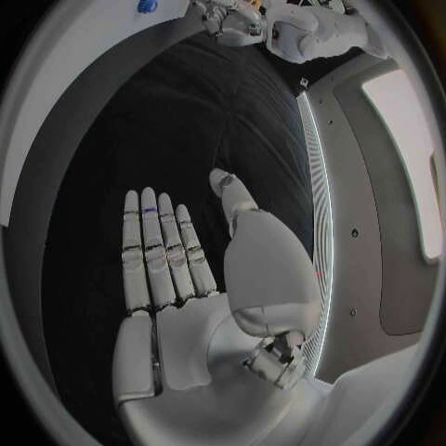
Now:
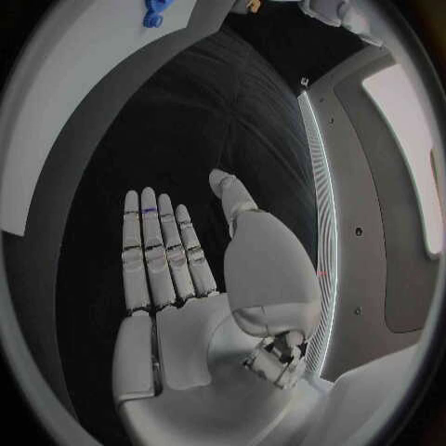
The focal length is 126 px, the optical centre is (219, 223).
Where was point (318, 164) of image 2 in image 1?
[315, 165]
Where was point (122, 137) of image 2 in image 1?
[118, 131]
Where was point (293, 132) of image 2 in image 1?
[291, 132]
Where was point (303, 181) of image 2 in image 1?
[300, 181]
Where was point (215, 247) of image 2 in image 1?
[211, 245]
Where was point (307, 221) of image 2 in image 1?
[303, 221]
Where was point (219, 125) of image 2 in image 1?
[218, 122]
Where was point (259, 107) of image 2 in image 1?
[258, 105]
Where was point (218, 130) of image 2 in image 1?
[217, 127]
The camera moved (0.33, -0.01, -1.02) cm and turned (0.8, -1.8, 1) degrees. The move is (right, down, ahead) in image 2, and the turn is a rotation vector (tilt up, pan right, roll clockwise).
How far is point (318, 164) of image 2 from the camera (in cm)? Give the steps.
Same point in image 1: (315, 165)
Lens distortion: too large to triangulate
Estimated depth: about 128.3 cm
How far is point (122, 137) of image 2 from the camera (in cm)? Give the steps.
Same point in image 1: (118, 131)
Lens distortion: too large to triangulate
Estimated depth: about 40.8 cm
